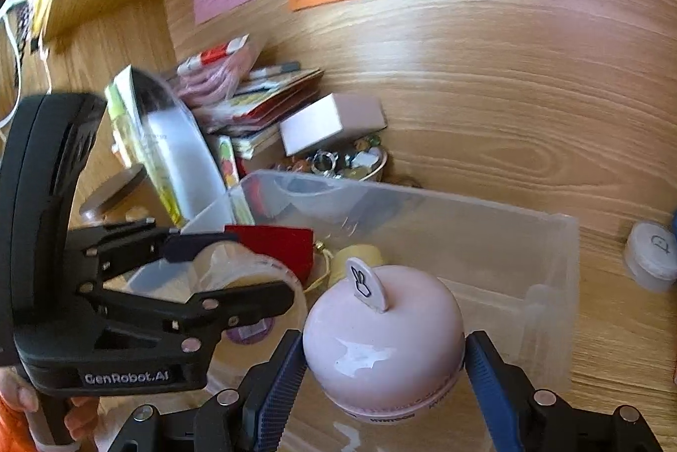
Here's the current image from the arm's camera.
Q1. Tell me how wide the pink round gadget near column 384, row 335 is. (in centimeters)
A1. I'd say 5.6 centimetres.

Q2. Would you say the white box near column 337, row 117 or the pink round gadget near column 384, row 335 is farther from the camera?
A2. I think the white box.

